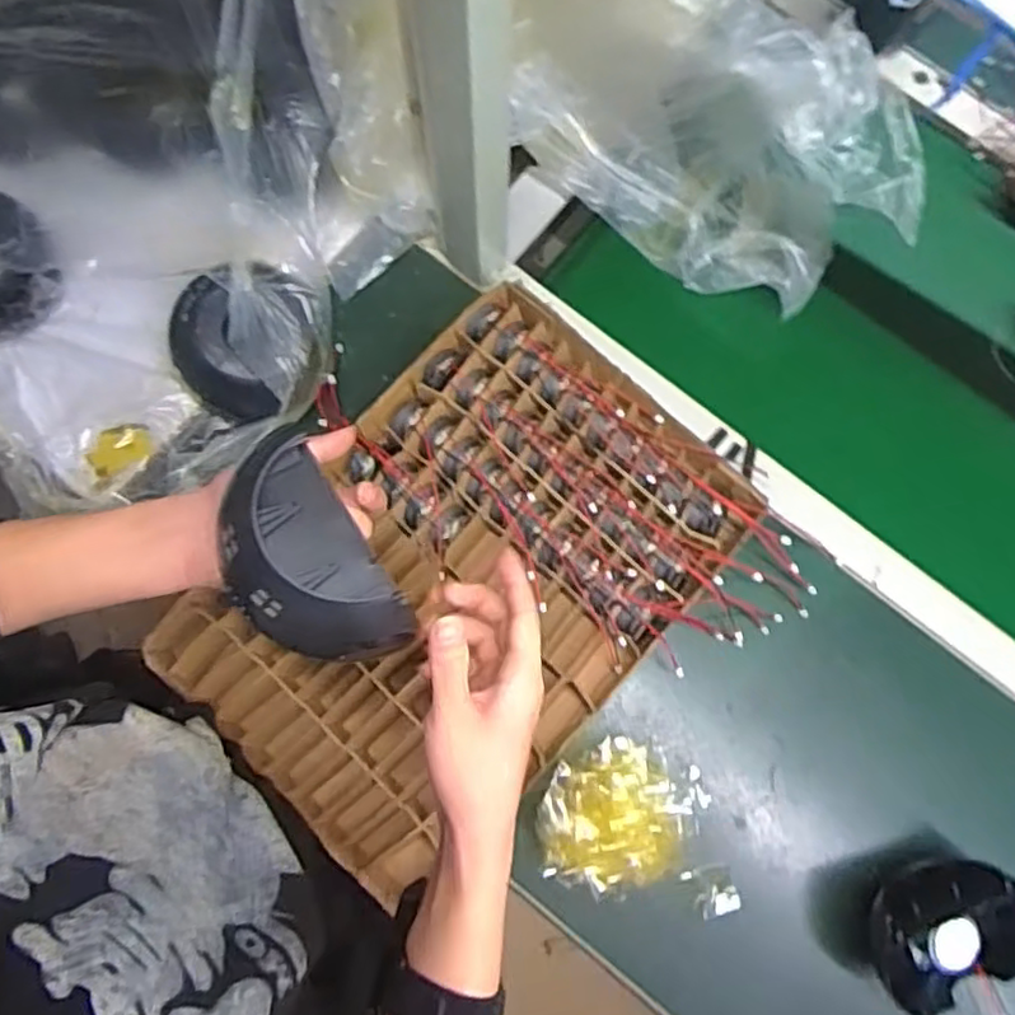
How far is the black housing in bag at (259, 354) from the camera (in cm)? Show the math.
Edges: (167, 337), (329, 337)
True size: about 13.6 cm
Size in the image = 329 - 167 = 162 px
Focal length: about 800 px
Distance = focal length * true size / size in the image = 800 * 13.6 / 162 = 67.2 cm
